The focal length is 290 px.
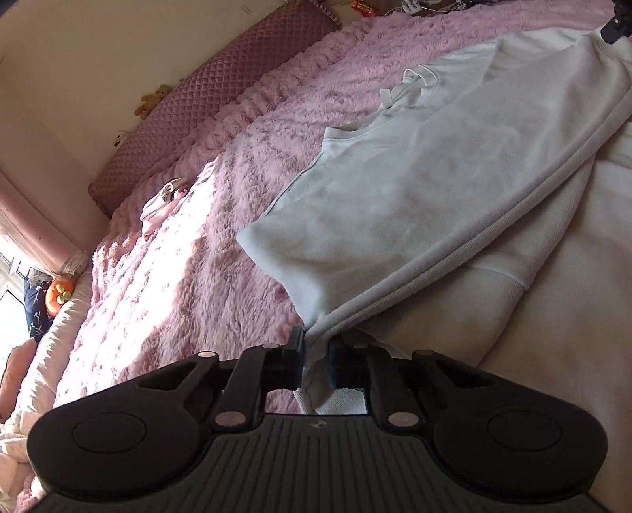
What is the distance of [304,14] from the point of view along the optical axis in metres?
1.40

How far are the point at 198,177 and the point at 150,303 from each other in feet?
3.06

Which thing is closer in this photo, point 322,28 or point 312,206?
point 312,206

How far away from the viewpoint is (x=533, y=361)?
3.62 inches

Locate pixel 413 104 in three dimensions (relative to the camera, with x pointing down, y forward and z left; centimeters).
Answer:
(-19.3, 30.7, -11.8)

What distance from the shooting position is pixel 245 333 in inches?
9.09

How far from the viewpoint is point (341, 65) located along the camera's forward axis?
3.207 ft

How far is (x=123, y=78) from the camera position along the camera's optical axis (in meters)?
1.48

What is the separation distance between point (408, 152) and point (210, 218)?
1.409ft

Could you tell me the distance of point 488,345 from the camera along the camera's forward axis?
0.11 meters

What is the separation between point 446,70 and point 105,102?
7.596 feet

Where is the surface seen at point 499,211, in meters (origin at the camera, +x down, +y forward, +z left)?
(-0.026, 0.127, -0.092)

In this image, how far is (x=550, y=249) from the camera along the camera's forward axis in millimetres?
114

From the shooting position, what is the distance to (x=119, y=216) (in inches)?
52.61

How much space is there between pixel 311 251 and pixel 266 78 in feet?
5.53

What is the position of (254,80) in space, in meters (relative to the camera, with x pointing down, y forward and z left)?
(-1.128, 1.538, 0.385)

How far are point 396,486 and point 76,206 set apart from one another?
83.02 inches

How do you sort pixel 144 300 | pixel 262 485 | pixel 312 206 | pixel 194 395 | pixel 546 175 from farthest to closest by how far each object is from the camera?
pixel 144 300
pixel 312 206
pixel 546 175
pixel 194 395
pixel 262 485

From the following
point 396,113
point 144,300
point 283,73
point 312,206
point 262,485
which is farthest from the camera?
point 283,73

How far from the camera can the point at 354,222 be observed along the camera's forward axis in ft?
0.66

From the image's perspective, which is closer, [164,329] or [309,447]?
[309,447]

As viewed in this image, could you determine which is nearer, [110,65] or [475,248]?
[475,248]

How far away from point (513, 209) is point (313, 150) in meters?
0.34
